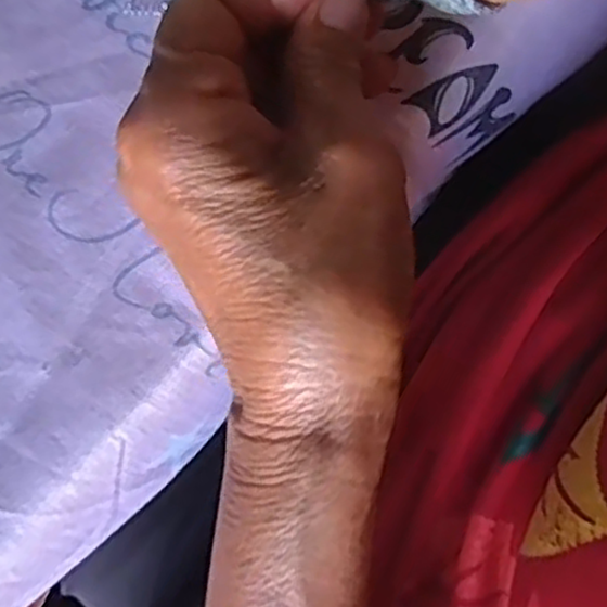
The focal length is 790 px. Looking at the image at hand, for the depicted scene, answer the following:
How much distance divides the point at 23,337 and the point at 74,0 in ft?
0.375

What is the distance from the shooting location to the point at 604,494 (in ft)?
0.596

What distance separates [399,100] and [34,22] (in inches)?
5.07

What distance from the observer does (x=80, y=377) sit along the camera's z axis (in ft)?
0.854

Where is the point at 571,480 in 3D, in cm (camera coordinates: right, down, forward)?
(6.2, 3.9, 19.3)

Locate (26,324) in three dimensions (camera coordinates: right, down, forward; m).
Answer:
(-0.088, 0.005, 0.260)

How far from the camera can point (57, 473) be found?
0.260 m

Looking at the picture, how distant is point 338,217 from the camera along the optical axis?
0.180 m

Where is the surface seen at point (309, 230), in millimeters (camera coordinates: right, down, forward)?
(1, -17, 180)

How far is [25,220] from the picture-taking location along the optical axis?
26.0cm

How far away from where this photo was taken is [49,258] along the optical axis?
26.0 cm

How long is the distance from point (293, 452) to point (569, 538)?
0.062 meters

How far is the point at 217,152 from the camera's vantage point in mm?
181

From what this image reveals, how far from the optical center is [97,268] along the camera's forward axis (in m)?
0.261

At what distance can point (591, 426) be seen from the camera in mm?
197

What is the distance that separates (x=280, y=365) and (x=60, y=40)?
0.150m
